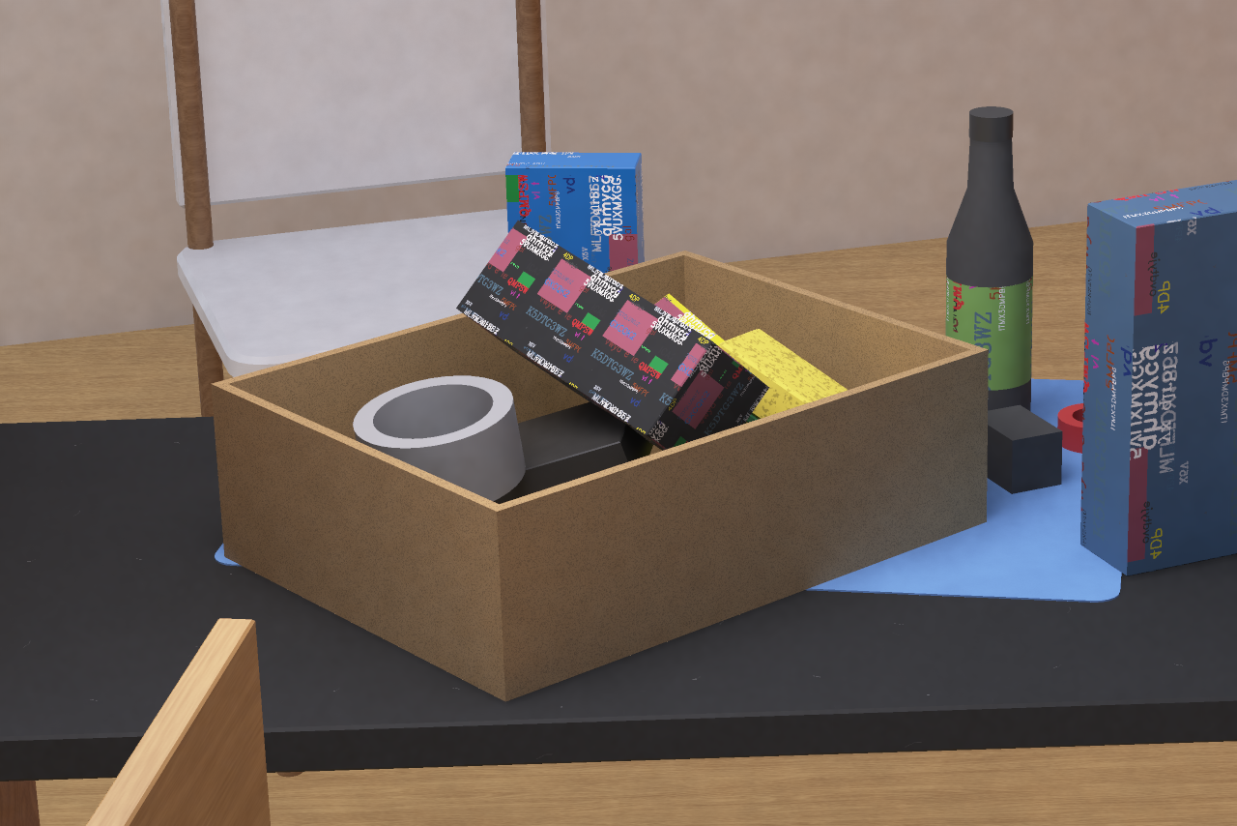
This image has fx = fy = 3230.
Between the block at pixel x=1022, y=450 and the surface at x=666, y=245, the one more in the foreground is the block at pixel x=1022, y=450.
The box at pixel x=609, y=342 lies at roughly 2.0m from the camera.
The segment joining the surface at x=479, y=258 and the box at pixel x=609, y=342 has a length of 1.5m.
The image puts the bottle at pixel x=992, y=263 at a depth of 2.2m.
